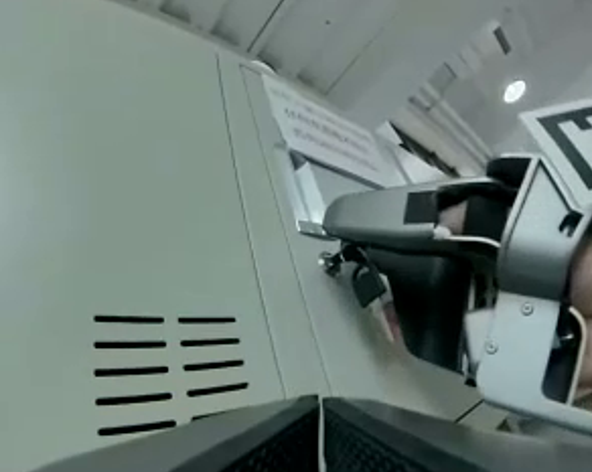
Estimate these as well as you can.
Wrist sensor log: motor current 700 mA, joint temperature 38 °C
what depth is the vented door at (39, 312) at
about 10 cm
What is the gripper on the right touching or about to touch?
The grey gripper on the right is at the cabinet's recessed handle, just above the lock.
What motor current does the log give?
700 mA
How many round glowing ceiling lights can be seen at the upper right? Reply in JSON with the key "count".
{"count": 1}
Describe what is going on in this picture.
A wrist or hand-held camera looks up at a pale metal cabinet with dark vent slots and a key hanging from its lock. On the right, a grey and black gripper device with a printed marker reaches toward the cabinet's handle. A ceiling with a round light is visible in the background.
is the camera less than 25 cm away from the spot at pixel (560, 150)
yes
